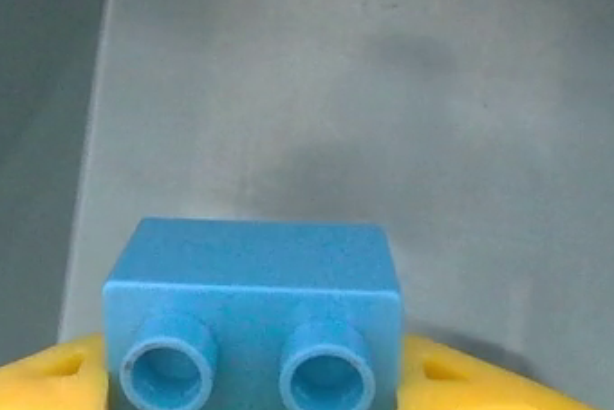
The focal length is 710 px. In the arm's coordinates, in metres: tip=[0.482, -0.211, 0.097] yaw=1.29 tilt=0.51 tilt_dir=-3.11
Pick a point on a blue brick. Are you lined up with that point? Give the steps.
Blue brick: pixel (250, 293)
Where the gripper would land: (249, 379)
Offset right in the image: about 0.004 m
Offset up in the image: about 0.017 m
Image right, in the arm's axes = (cos(yaw), sin(yaw)) = (cos(1.29), sin(1.29)) = (0.277, 0.961)
Image up, in the arm's axes = (-sin(yaw), cos(yaw)) = (-0.961, 0.277)
Move = offset right * image right + offset up * image up = 0.004 * (0.277, 0.961) + 0.017 * (-0.961, 0.277) = (-0.015, 0.009) m
Target = tip + move = (0.482, -0.211) + (-0.015, 0.009) = (0.467, -0.202) m
Length of the move = sqrt((-0.015)^2 + 0.009^2) = 0.017 m
Lined up (within 0.02 m)? 0.017 < 0.02, so yes
